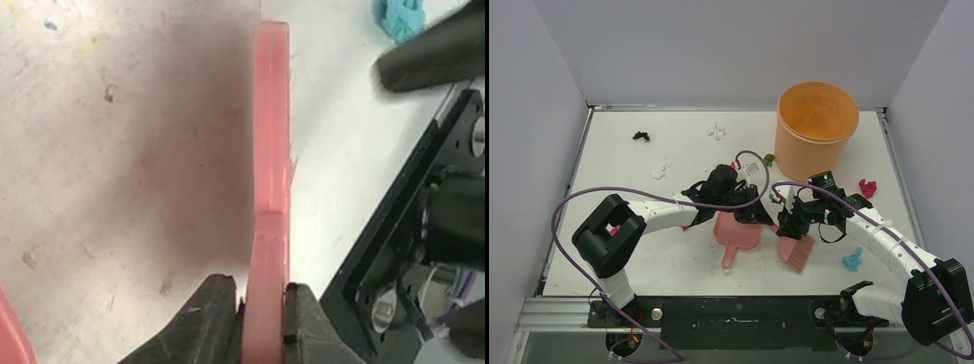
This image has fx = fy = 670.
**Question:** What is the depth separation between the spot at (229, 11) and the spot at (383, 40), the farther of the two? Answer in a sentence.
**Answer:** It's 9.8 cm farther away.

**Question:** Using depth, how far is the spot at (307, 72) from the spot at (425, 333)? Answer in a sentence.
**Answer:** It comes to 24.1 cm.

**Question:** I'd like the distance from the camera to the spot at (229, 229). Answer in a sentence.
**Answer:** Its depth is about 29.7 cm.

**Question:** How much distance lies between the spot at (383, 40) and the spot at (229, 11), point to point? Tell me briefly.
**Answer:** ~12.9 cm

